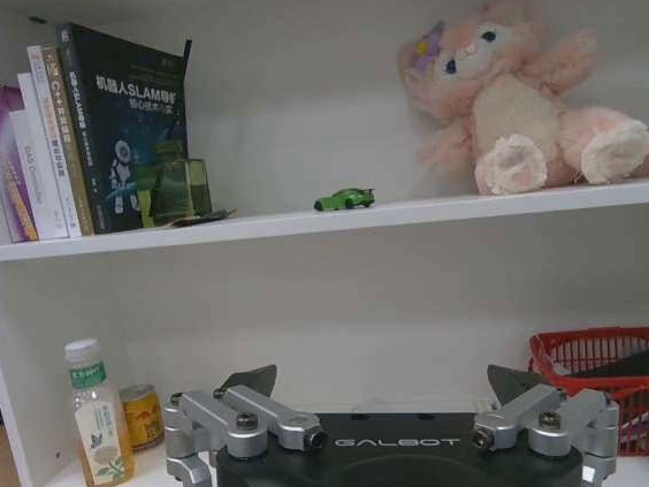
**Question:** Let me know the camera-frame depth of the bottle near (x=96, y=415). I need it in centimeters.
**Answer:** 59.7 cm

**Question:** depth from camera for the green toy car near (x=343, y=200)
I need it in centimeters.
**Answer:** 54.3 cm

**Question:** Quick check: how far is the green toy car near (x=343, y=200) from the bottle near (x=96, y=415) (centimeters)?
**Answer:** 43.5 cm

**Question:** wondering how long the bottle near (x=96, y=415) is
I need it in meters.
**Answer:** 0.204 m

